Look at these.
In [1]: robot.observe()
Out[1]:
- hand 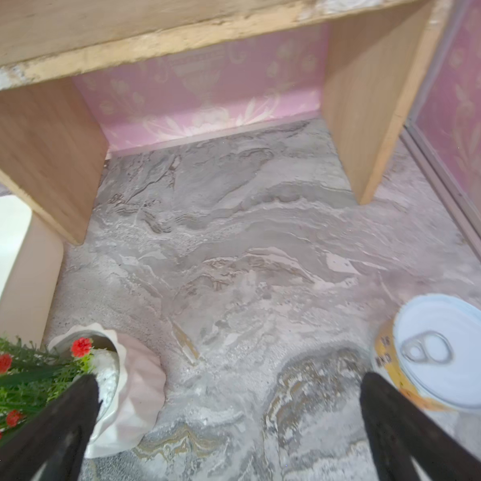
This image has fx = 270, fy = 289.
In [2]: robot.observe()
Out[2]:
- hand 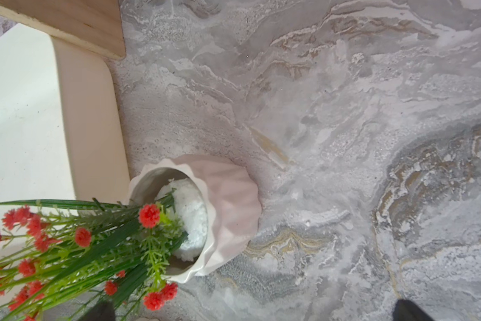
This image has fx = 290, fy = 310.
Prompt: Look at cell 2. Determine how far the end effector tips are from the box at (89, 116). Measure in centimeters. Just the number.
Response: 26.5

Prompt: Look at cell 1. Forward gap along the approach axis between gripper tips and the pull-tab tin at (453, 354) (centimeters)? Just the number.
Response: 7.6

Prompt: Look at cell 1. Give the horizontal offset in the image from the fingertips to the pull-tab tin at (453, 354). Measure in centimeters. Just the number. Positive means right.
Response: 16.1

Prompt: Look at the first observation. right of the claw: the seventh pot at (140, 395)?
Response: No.

